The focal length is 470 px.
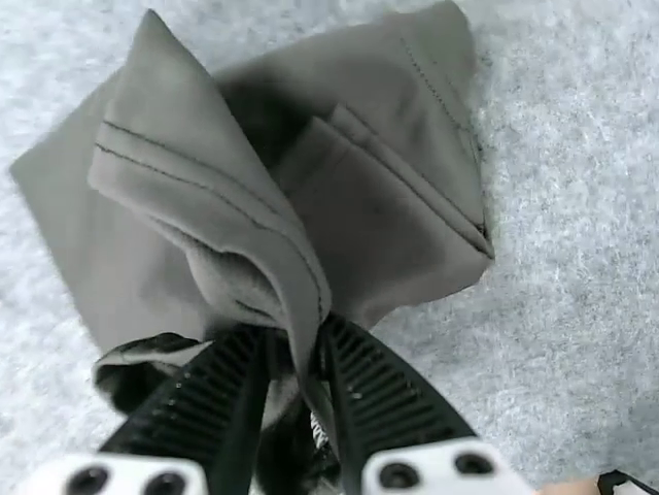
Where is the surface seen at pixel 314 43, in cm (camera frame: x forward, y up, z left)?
(17.9, 7.5, 0.1)

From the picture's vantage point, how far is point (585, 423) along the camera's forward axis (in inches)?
9.21

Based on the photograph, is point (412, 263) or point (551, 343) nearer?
point (412, 263)

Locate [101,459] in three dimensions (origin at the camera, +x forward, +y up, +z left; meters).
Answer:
(0.073, -0.034, 0.034)

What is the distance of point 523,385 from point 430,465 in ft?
0.596

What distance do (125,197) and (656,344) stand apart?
246 mm

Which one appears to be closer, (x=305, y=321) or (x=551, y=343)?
(x=305, y=321)

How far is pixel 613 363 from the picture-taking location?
22.8 centimetres

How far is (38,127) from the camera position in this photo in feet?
0.677

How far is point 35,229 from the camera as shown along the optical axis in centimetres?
21.5

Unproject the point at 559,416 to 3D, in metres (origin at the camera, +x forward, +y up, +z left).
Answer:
(0.233, -0.086, -0.120)

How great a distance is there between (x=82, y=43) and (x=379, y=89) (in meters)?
0.128

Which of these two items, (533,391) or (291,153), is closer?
(291,153)

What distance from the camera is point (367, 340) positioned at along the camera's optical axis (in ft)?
0.361

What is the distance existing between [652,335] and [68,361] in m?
0.282

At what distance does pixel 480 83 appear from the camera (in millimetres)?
201

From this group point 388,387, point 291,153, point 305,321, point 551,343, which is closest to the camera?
point 388,387

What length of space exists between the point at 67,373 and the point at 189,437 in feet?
0.591

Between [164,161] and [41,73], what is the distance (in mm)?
132

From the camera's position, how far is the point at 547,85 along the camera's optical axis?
0.664 ft

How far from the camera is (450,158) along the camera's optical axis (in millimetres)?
188

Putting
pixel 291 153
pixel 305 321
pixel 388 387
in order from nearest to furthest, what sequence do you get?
1. pixel 388 387
2. pixel 305 321
3. pixel 291 153

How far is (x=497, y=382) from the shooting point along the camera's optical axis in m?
0.230
